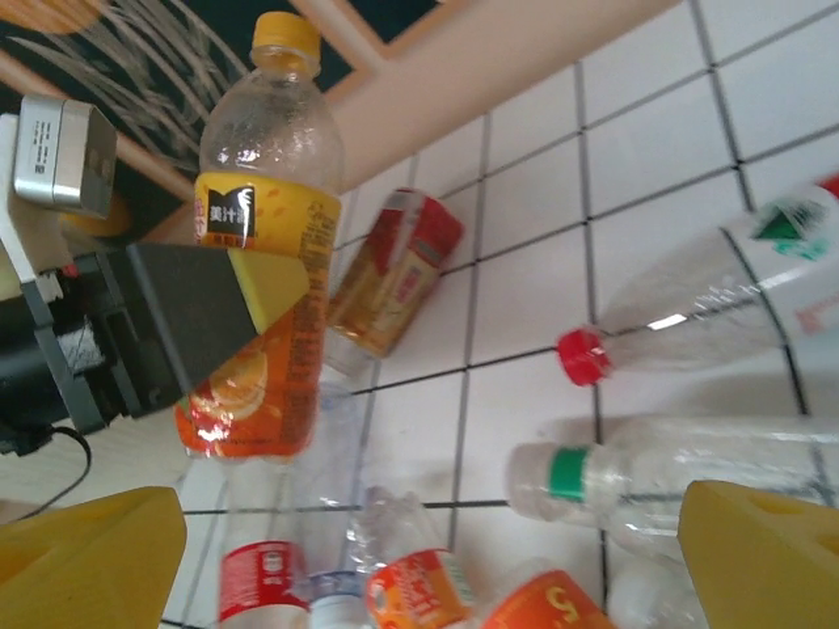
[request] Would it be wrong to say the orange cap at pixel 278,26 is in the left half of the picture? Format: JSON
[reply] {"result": "no"}
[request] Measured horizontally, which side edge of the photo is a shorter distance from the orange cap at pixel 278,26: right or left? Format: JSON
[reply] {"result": "left"}
